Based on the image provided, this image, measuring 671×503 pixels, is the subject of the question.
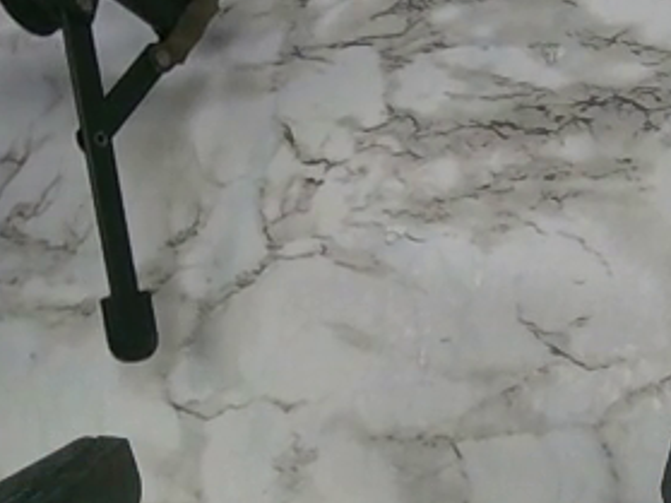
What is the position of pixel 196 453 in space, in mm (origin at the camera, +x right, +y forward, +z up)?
(-44, 303, -65)

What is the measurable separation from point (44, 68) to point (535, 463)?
0.269 meters

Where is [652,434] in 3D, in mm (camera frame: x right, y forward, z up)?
(78, 224, -45)

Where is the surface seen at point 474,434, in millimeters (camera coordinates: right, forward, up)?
(38, 251, -49)

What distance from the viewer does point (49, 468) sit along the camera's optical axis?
5.10 inches

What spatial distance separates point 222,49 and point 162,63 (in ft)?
0.107

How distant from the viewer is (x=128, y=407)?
32.5 cm

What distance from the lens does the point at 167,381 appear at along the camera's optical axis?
319 mm

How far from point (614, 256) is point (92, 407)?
19.0 centimetres

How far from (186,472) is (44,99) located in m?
0.176

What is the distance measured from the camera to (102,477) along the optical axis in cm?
13.7

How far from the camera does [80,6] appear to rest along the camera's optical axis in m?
0.311

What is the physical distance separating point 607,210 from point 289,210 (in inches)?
4.19

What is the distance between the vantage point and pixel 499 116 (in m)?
0.276

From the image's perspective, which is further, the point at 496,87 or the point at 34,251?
the point at 34,251

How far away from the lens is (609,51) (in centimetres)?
26.2

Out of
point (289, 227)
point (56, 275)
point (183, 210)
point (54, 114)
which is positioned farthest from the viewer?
point (54, 114)

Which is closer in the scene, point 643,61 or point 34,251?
point 643,61

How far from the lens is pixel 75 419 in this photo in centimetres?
33.8

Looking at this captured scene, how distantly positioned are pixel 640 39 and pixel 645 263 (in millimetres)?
64

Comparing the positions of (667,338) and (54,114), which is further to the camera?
(54,114)

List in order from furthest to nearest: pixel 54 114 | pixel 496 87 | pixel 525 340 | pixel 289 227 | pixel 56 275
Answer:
pixel 54 114 > pixel 56 275 > pixel 289 227 > pixel 496 87 > pixel 525 340

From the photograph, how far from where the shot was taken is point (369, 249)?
288 millimetres
